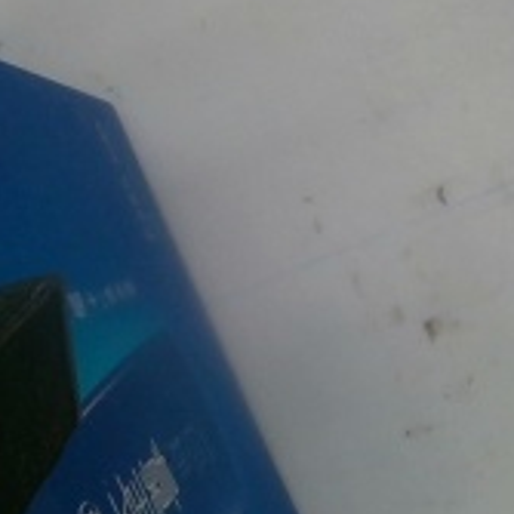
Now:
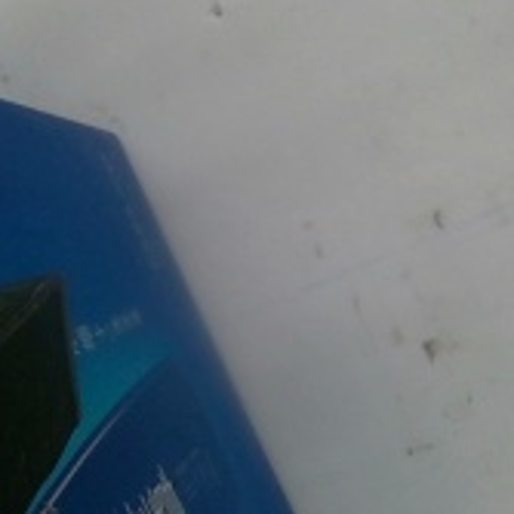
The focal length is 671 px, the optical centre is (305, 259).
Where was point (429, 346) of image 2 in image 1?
[430, 325]
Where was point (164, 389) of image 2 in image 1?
[158, 362]
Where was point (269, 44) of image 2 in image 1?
[270, 13]
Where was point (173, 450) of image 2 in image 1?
[167, 425]
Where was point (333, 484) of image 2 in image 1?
[330, 466]
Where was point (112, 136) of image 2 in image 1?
[107, 105]
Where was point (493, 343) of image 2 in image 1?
[496, 323]
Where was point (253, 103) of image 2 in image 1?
[254, 73]
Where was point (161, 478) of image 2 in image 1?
[154, 452]
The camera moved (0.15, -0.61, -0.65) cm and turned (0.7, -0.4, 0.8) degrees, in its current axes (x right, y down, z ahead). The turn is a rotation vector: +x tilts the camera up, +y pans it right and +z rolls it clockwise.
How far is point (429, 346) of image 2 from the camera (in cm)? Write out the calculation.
In image 1: (430, 325)
Lens distortion: small
Corrected for the turn = (430, 325) rotated by (-0.7, 0.4, -0.8) degrees = (436, 332)
Shift in y = 332 − 346 = -14 px
Pixels from centre = 332 − 259 = 73 px
Depth = (focal length × move down − pixels from centre × move ahead) ÷ shift = (671 × (-0.61) − 73 × (-0.65)) ÷ (-14) = (-409.31 − (-47.45)) ÷ (-14) = -361.86 ÷ (-14) = 25.8 cm
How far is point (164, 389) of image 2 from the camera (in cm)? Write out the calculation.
In image 1: (158, 362)
Lens distortion: small
Corrected for the turn = (158, 362) rotated by (-0.7, 0.4, -0.8) degrees = (164, 372)
Shift in y = 372 − 389 = -17 px
Pixels from centre = 372 − 259 = 113 px
Depth = (focal length × move down − pixels from centre × move ahead) ÷ shift = (671 × (-0.61) − 113 × (-0.65)) ÷ (-17) = (-409.31 − (-73.45)) ÷ (-17) = -335.86 ÷ (-17) = 19.8 cm
